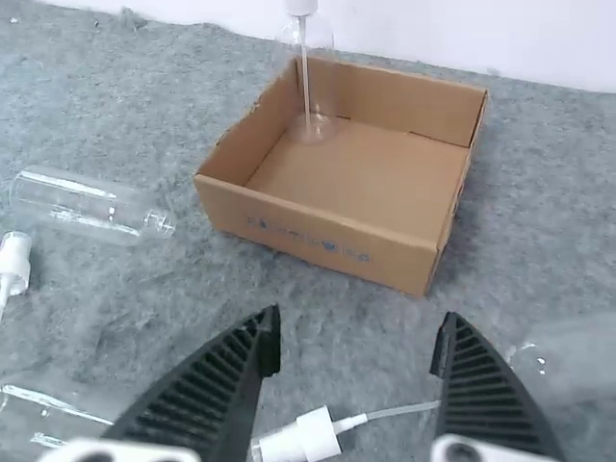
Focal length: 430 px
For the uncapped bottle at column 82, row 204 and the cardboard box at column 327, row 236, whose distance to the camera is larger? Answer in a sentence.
The uncapped bottle is the farther one.

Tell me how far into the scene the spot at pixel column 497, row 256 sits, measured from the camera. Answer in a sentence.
It's roughly 0.343 m from the lens.

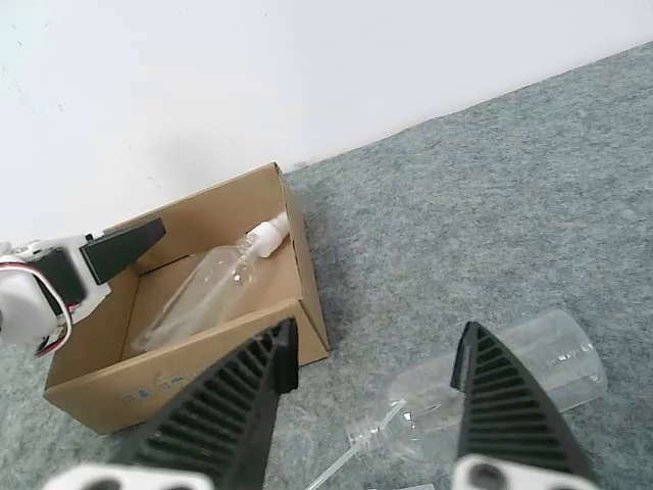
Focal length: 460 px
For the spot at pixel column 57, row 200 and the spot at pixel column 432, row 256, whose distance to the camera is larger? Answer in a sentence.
The spot at pixel column 57, row 200 is the farther one.

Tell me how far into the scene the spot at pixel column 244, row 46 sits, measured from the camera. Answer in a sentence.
It's roughly 0.437 m from the lens.

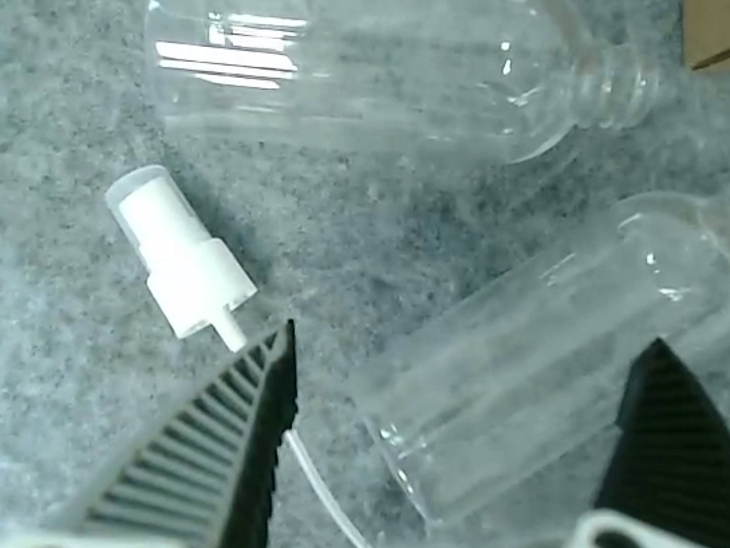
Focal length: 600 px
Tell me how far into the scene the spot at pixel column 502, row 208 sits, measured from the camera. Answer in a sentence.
It's roughly 0.163 m from the lens.

